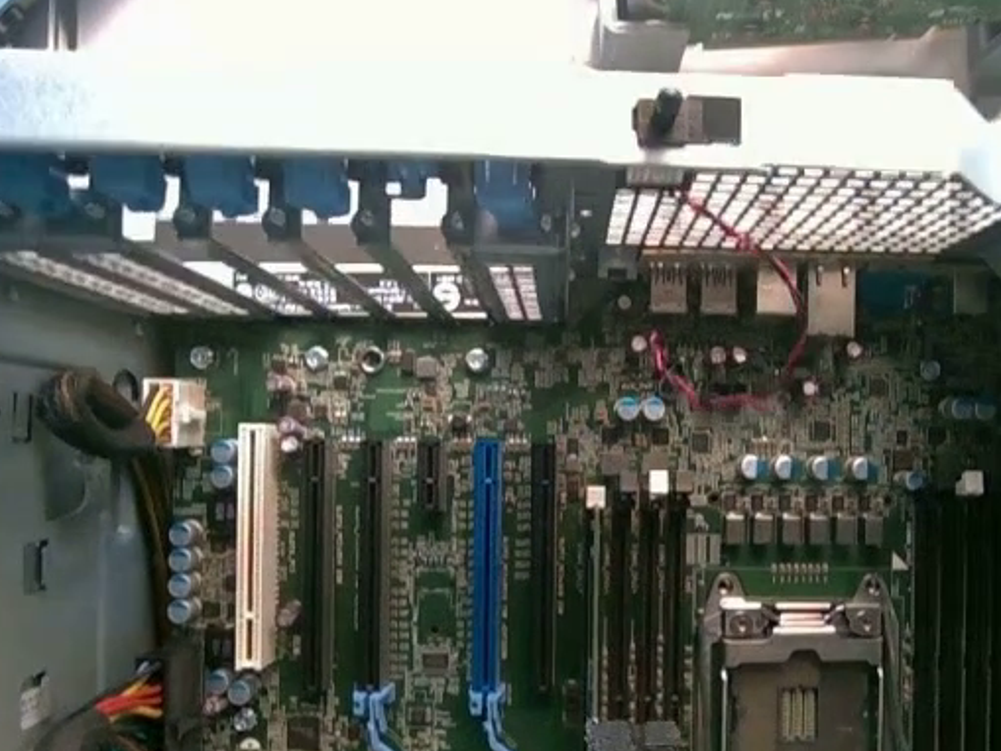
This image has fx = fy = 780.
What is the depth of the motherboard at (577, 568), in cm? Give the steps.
True size ~ 27.5 cm
Opposite edges: (172, 618), (912, 528)
Apparent size = sqrt((912 - 172)**2 + (618 - 528)**2) = 745 px
Distance from the camera = focal length * true size / apparent size = 780 * 27.5 / 745 = 28.8 cm
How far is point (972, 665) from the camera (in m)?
0.291
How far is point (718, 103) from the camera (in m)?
0.141
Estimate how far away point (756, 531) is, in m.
0.287
